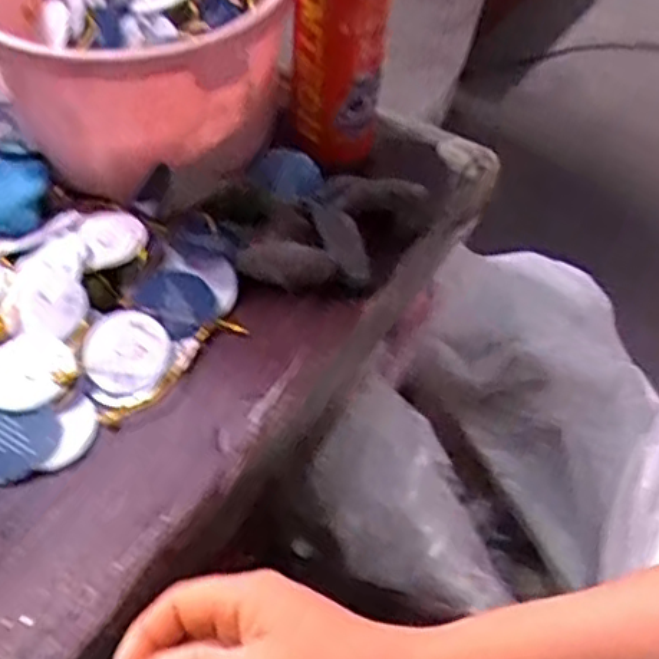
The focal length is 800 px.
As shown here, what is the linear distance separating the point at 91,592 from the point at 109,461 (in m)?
0.07

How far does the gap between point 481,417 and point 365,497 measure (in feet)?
0.73

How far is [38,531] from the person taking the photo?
426 millimetres

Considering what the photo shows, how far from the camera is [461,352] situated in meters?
0.70

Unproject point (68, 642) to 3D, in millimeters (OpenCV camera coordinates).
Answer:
(-127, 152, 393)

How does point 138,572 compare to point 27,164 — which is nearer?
point 138,572

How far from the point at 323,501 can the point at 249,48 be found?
312 millimetres

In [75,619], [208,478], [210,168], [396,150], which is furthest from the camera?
[396,150]

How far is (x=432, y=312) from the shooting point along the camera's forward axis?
0.68m

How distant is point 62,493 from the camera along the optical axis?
1.450ft

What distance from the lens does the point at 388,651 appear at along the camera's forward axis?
13.27 inches

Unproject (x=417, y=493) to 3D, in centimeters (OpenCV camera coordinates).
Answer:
(5.8, 10.8, 53.7)

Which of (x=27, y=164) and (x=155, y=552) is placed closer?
(x=155, y=552)

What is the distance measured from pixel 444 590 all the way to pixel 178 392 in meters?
0.22

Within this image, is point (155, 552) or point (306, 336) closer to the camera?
point (155, 552)

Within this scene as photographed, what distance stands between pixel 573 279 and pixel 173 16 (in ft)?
1.67

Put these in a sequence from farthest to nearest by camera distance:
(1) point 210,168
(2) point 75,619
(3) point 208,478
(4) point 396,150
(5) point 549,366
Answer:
(5) point 549,366 > (4) point 396,150 > (1) point 210,168 > (3) point 208,478 > (2) point 75,619

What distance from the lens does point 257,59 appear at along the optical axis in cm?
53.0

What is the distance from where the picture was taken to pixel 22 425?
0.46 m

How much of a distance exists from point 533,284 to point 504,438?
154mm

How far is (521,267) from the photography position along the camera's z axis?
0.81 meters

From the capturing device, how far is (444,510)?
1.855 ft

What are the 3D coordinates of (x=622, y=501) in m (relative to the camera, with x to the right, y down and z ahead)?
(0.241, 0.141, 0.671)
